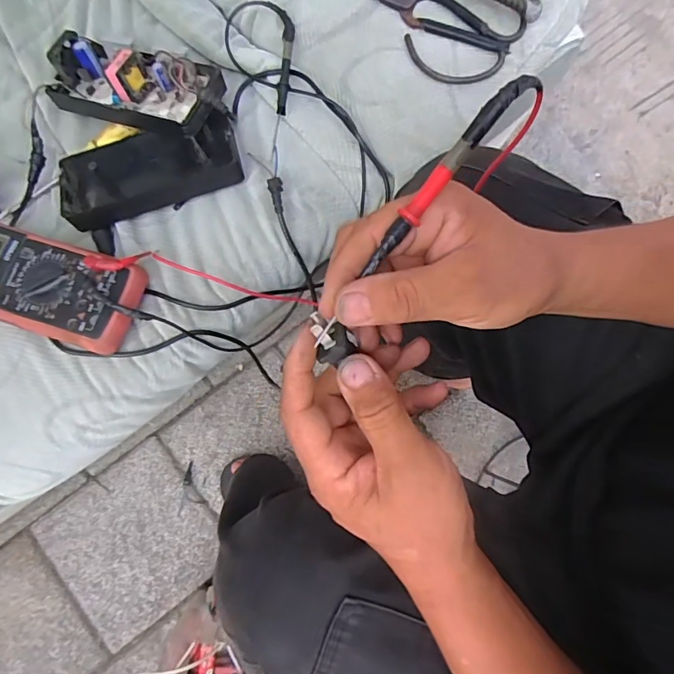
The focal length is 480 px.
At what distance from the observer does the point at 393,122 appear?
18.29 inches

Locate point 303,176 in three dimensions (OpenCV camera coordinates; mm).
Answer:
(-33, -158, 474)

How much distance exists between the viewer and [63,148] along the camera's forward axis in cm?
51.8

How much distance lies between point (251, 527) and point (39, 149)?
43.7 cm

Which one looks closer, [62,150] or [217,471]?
[62,150]

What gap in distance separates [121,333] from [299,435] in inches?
9.62

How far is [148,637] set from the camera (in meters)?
0.761

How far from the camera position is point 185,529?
79.3 centimetres

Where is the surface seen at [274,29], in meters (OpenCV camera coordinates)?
(-0.065, -0.317, 0.498)

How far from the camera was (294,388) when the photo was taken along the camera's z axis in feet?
0.879

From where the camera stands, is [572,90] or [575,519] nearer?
[575,519]

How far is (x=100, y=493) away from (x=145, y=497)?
0.073 m

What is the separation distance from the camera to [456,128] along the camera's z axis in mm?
462

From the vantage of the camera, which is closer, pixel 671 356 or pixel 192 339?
pixel 671 356

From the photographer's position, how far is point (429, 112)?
0.460 m

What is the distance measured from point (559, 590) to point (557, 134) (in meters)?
0.783

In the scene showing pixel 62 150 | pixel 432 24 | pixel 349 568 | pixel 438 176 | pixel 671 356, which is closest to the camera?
pixel 438 176

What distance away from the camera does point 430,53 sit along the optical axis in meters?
0.464

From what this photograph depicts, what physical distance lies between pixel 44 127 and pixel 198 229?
214 millimetres

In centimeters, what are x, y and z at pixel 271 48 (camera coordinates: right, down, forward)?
(-6.9, -30.3, 50.7)

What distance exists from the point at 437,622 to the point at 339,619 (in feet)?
0.205

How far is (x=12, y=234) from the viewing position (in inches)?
17.78

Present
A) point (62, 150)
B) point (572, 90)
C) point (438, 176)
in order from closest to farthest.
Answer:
point (438, 176) → point (62, 150) → point (572, 90)
